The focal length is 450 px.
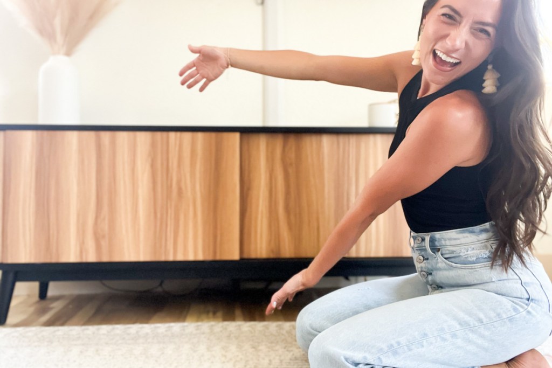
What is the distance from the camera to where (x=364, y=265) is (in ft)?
5.58

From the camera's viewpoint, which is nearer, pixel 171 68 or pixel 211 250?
pixel 211 250

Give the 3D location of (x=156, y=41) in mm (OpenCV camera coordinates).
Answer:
(-559, -666, 2090)

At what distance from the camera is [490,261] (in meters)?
0.86

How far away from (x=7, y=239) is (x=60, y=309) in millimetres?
404

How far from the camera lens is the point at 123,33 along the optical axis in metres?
2.07

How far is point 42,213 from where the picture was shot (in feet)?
5.14

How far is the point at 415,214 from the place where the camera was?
3.09 ft

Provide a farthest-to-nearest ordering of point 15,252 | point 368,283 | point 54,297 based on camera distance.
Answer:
point 54,297, point 15,252, point 368,283

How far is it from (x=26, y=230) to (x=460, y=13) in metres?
1.50

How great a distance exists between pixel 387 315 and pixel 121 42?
1783 millimetres

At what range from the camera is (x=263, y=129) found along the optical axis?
165 centimetres

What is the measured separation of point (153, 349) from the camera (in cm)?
131

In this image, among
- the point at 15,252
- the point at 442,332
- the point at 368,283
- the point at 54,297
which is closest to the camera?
the point at 442,332

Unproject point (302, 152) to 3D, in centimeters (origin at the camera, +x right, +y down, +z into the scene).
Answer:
(10, -12, 168)

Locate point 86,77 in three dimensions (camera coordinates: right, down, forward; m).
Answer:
(-0.87, -0.49, 2.06)

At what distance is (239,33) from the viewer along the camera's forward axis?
6.97ft

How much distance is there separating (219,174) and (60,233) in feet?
1.95

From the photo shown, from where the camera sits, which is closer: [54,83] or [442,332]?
[442,332]

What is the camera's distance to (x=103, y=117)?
2.07 meters

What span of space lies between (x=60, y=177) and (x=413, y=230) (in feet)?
4.02

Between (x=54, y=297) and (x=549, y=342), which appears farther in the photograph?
(x=54, y=297)

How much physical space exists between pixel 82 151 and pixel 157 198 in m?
0.31
